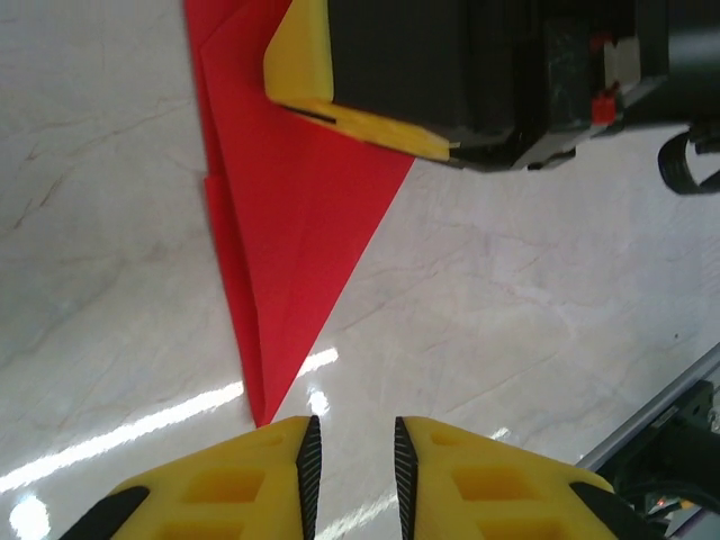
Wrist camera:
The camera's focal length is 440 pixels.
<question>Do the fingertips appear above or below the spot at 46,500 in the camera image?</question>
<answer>above</answer>
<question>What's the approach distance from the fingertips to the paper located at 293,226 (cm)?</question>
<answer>8.7 cm</answer>
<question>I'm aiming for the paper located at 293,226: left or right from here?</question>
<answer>left</answer>
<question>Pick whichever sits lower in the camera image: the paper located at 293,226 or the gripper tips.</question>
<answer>the gripper tips</answer>
